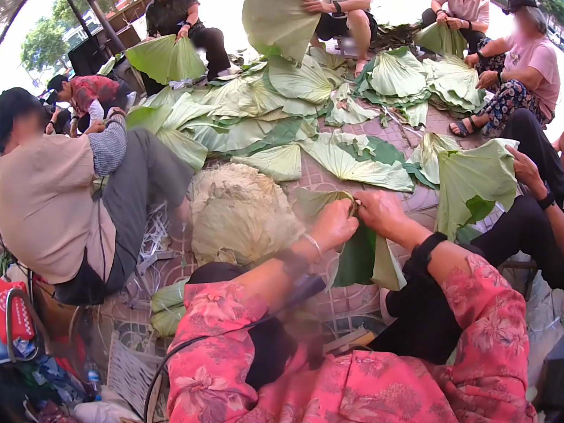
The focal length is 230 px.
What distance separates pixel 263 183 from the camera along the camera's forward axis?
84.9 centimetres

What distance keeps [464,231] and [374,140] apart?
21.52 inches

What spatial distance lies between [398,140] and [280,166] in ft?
1.817

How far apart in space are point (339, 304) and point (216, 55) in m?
1.511

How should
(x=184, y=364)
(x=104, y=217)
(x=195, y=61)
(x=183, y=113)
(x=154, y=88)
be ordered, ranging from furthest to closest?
(x=154, y=88) → (x=195, y=61) → (x=183, y=113) → (x=104, y=217) → (x=184, y=364)

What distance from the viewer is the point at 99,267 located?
1.459 feet

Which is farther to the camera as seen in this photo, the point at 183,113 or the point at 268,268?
the point at 183,113

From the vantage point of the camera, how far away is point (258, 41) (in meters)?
0.818

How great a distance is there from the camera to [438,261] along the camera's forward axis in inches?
10.89

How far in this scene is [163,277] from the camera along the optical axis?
32.36 inches

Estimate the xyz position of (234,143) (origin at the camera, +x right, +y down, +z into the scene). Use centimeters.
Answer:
(-21.7, -30.9, 99.8)

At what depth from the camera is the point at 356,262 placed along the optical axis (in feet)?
1.403

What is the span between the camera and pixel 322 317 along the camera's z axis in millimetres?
676

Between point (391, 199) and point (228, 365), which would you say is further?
point (391, 199)

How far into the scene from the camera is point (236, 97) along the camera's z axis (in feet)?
3.304

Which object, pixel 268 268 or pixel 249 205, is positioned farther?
pixel 249 205

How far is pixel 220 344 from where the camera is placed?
24.0cm

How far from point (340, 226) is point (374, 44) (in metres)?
1.473

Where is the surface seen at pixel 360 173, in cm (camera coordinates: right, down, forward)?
(30.4, -14.4, 83.8)

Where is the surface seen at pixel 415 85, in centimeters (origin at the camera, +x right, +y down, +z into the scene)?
(69.8, -64.8, 89.9)

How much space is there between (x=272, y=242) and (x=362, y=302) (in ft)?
1.192

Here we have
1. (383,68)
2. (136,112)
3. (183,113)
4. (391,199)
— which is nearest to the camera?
(391,199)

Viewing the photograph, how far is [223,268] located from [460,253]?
374 mm
